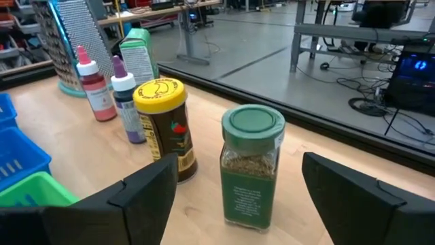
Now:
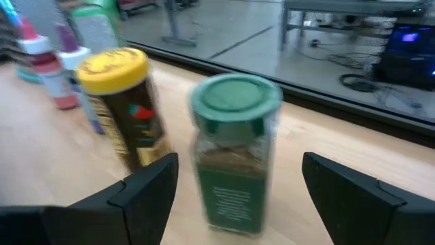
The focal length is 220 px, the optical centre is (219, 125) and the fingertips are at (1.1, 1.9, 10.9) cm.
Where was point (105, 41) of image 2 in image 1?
[142, 66]
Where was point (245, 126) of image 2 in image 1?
[260, 142]
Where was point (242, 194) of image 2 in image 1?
[255, 193]
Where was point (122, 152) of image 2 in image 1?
[158, 158]
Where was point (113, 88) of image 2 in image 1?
[160, 109]
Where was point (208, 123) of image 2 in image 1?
[234, 139]
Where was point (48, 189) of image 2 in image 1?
[93, 186]
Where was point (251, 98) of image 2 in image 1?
[265, 123]
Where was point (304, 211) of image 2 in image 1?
[302, 214]
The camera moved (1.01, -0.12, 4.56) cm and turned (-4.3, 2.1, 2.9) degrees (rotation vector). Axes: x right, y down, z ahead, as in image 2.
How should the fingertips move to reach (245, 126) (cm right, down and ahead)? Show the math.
Match in image 1: (260, 142)
Lens distortion: small
Corrected for the turn = (260, 142) rotated by (4.3, -2.1, -2.9) degrees = (252, 124)
Disparity in x = 252 - 245 = 7 px, too small to triangulate
Estimated depth ≈ 9.8 cm
Right of the camera = (x - centre x) * depth / focal length = (245 - 219) * 9.8 / 220 = 1.2 cm
Down from the camera = (y - centre y) * depth / focal length = (126 - 125) * 9.8 / 220 = 0.0 cm
From the fingertips = (right, down, depth) - fingertips = (1.2, 0.0, 9.8) - (1.1, 1.9, 10.9) = (0.1, -1.9, -1.1) cm
Would the fingertips close on that exact spot? no
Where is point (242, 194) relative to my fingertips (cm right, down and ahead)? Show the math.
Match in image 1: (255, 193)
Lens distortion: small
Corrected for the turn = (255, 193) rotated by (4.3, -2.1, -2.9) degrees = (249, 173)
Disparity in y = 173 - 194 = -21 px
Pixels from centre = 173 - 125 = 48 px
Depth = (focal length * move down - pixels from centre * move ahead) / disparity = (220 * (-0.12) - 48 * 4.56) / (-21) = (-26.4 - 218.88) / (-21) = -245.28 / (-21) = 11.7 cm
Right of the camera = (x - centre x) * depth / focal length = (242 - 219) * 11.7 / 220 = 1.2 cm
Down from the camera = (y - centre y) * depth / focal length = (194 - 125) * 11.7 / 220 = 3.7 cm
From the fingertips = (right, down, depth) - fingertips = (1.2, 3.7, 11.7) - (1.1, 1.9, 10.9) = (0.1, 1.8, 0.8) cm
Would the fingertips close on that exact spot? no
